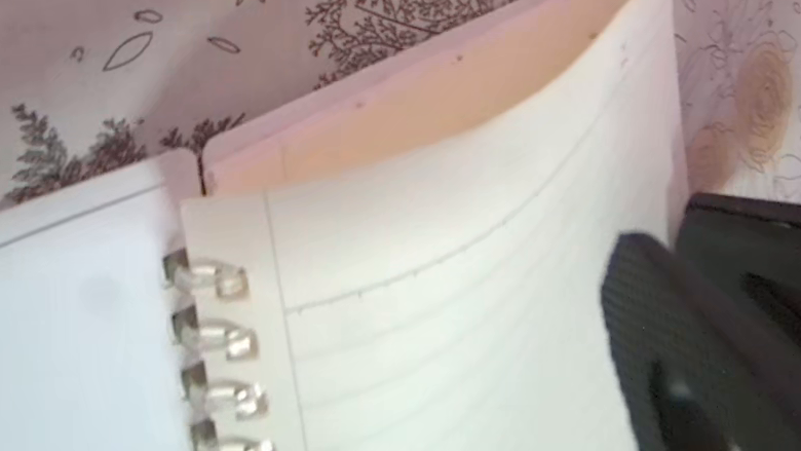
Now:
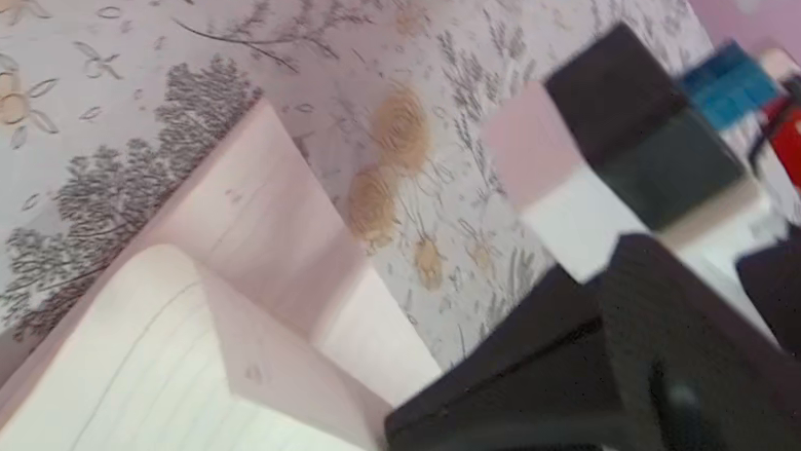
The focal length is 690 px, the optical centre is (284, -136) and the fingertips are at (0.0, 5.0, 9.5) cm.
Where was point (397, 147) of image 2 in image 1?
[752, 123]
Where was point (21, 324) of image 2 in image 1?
[323, 33]
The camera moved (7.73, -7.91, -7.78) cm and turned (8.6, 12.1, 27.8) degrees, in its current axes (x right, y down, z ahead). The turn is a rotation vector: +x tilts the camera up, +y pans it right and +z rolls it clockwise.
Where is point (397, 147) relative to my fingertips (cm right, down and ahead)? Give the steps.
Same point in image 1: (752, 123)
Lens distortion: small
Corrected for the turn = (752, 123) rotated by (-8.6, -12.1, -27.8) degrees = (662, 2)
Disparity in x = 662 − 397 = 265 px
Pixels from centre = 662 − 284 = 378 px
Depth = (focal length × move right − pixels from centre × move ahead) / disparity = (690 × 7.73 − 378 × (-7.78)) / 265 = (5333.7 − (-2940.84)) / 265 = 8274.54 / 265 = 31.2 cm
Right of the camera ≈ 5.1 cm
Down from the camera ≈ 12.0 cm
From the fingertips = (right, down, depth) − fingertips = (5.1, 12.0, 31.2) − (0.0, 5.0, 9.5) = (5.1, 7.0, 21.7) cm
Would the fingertips close on that exact spot? no
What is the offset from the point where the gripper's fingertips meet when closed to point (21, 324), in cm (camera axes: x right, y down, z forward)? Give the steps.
Same point in image 1: (323, 33)
Lens distortion: small
Corrected for the turn = (323, 33) rotated by (-8.6, -12.1, -27.8) degrees = (284, 139)
Disparity in x = 284 − 21 = 263 px
Pixels from centre = 284 − 284 = 0 px
Depth = (focal length × move right − pixels from centre × move ahead) / disparity = (690 × 7.73 − 0 × (-7.78)) / 263 = (5333.7 − 0) / 263 = 5333.7 / 263 = 20.3 cm
Right of the camera ≈ -7.7 cm
Down from the camera ≈ 12.6 cm
From the fingertips = (right, down, depth) − fingertips = (-7.7, 12.6, 20.3) − (0.0, 5.0, 9.5) = (-7.7, 7.6, 10.8) cm
Would the fingertips close on that exact spot? no
